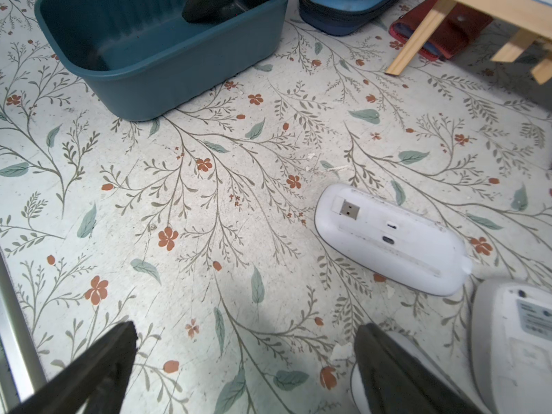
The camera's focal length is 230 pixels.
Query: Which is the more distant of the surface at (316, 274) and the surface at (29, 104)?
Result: The surface at (29, 104)
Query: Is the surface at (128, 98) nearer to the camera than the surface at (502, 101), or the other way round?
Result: The surface at (128, 98)
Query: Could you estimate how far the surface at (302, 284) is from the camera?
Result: 18.8 cm
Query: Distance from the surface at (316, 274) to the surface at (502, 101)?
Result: 28.5 cm
